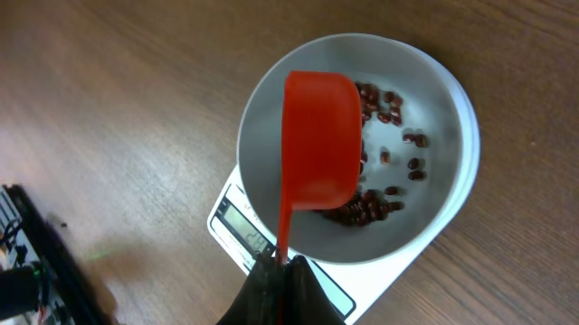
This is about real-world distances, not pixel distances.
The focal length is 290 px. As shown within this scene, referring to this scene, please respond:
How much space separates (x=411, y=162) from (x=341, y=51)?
7.6 centimetres

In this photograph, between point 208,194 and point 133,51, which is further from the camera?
point 133,51

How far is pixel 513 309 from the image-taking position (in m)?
0.184

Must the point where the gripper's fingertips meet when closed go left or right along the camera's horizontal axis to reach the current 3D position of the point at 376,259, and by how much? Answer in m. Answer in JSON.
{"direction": "right", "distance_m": 0.043}

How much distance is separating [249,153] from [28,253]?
453mm

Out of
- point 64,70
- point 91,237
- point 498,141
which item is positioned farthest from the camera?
point 64,70

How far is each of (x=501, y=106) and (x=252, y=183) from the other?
169 mm

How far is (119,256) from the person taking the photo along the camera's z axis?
37.0 centimetres

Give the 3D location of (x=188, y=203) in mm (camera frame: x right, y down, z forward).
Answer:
(-106, 45, 316)

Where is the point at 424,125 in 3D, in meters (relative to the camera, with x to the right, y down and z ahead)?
(0.080, -0.022, 0.170)

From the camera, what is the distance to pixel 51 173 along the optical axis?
45.5 centimetres

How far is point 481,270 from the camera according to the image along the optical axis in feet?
0.630

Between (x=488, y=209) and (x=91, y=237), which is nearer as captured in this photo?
(x=488, y=209)

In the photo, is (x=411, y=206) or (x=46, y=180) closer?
(x=411, y=206)

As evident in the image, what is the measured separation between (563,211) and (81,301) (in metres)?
0.515

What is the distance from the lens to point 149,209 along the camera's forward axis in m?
0.346

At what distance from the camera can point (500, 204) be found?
0.189m

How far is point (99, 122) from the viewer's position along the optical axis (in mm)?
398

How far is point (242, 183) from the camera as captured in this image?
0.584ft

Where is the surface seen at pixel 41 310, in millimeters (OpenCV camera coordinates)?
(-333, 201, 395)

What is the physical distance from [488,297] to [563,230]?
6.1 cm

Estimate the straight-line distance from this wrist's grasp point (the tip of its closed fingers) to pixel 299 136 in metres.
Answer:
0.043

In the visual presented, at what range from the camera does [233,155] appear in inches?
11.41

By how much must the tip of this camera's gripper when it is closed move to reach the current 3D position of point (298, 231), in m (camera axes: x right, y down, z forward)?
(0.007, 0.007, 0.081)

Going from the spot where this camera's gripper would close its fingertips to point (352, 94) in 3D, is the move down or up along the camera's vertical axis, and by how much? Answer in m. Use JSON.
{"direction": "up", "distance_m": 0.058}

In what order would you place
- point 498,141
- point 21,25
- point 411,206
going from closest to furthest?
point 411,206 → point 498,141 → point 21,25

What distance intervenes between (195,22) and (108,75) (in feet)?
0.534
